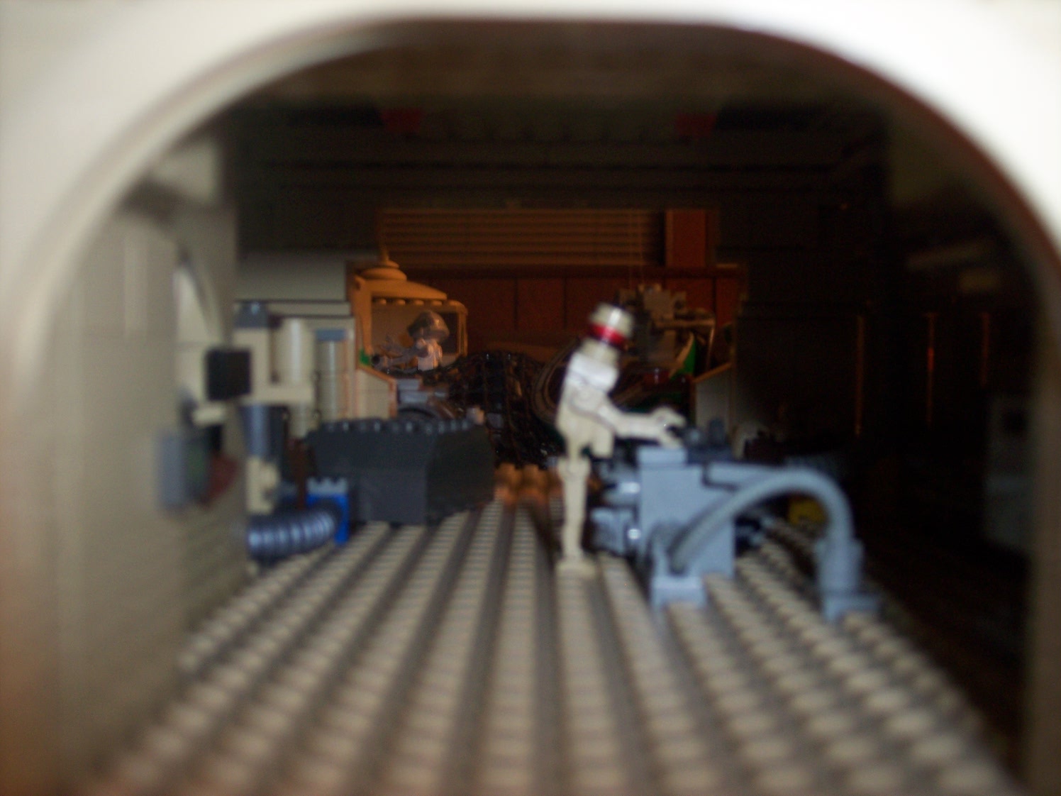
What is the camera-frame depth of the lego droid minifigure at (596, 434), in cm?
21.0
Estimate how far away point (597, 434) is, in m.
0.201
